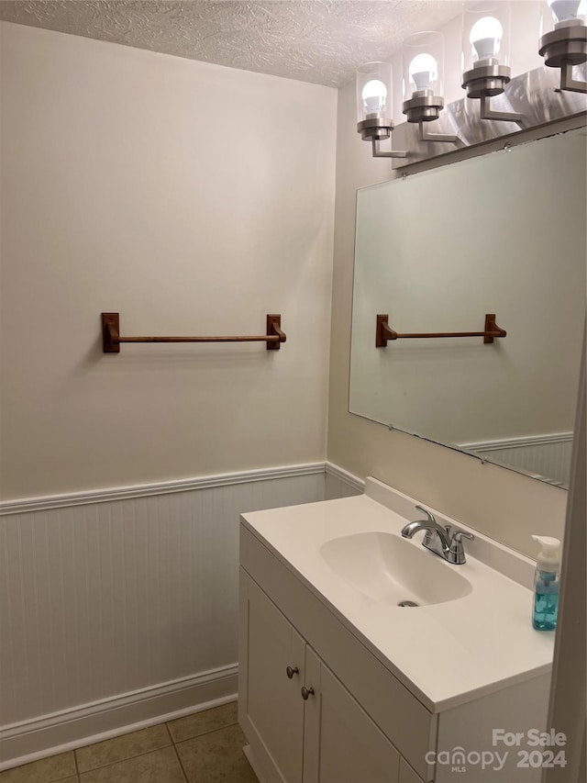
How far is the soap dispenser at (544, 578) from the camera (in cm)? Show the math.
Opposite edges: (547, 536), (546, 632)
True size ≈ 19.4 cm
Size in pixels = √((547 − 546)² + (632 − 536)²) = 96 px
Focal length ≈ 600 px
Distance = focal length × true size ÷ size in pixels = 600 × 19.4 ÷ 96 = 121.2 cm
